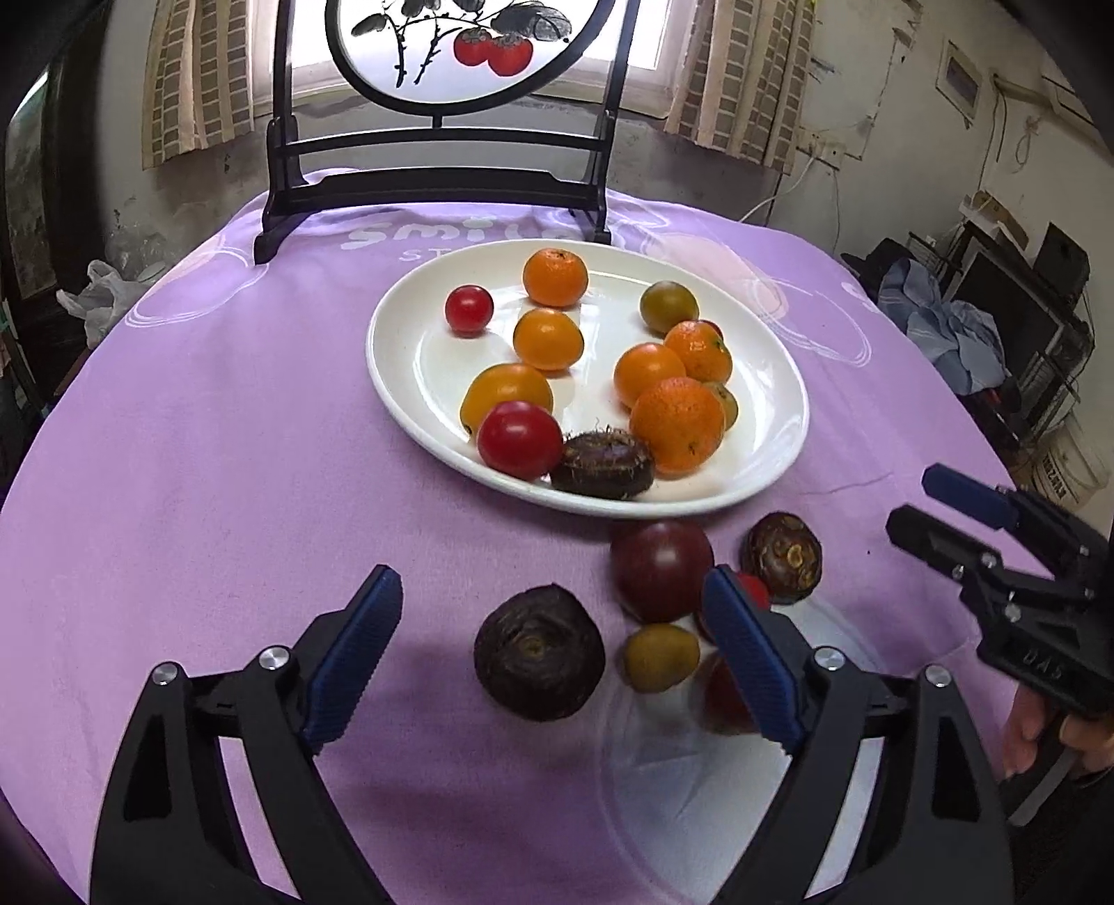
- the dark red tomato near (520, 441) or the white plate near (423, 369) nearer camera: dark red tomato
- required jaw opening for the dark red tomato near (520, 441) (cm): 3.2
